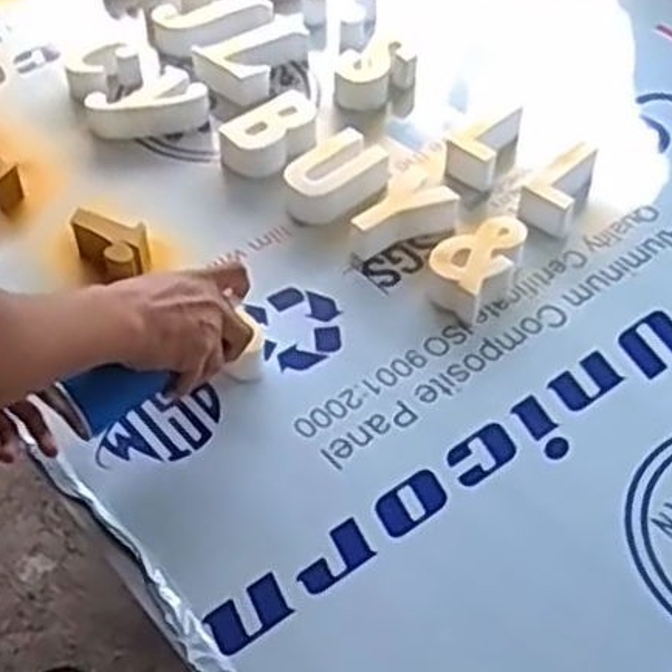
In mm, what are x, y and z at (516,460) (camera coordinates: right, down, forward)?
(160, 112, 919)

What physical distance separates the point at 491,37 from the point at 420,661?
41.38 inches

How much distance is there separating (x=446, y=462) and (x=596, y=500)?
13.3 cm

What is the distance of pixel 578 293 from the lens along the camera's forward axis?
42.26 inches

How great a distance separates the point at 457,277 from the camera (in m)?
1.035

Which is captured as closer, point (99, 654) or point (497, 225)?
point (497, 225)

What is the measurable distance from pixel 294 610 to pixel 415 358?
301 millimetres

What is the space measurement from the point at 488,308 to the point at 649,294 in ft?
0.548

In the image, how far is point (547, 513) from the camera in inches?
34.80

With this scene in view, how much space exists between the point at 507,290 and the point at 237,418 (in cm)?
31.4

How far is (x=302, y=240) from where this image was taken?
1133 millimetres

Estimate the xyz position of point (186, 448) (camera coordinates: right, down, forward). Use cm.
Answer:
(-13.7, 10.3, 93.2)

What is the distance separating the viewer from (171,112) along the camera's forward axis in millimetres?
1247

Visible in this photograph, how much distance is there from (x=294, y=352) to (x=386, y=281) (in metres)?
0.141

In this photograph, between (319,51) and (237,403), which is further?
(319,51)

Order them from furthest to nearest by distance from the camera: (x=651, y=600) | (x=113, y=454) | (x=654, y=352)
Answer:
(x=654, y=352) → (x=113, y=454) → (x=651, y=600)

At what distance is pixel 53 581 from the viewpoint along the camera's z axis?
1722 mm

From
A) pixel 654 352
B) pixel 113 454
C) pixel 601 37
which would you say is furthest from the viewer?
pixel 601 37

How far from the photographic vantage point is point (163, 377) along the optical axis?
880 mm

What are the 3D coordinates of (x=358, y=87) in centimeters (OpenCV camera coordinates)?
(2.6, -30.2, 129.9)

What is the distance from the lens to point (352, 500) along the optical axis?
0.890 m

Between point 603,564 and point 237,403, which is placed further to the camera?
point 237,403

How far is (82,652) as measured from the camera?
1620 millimetres
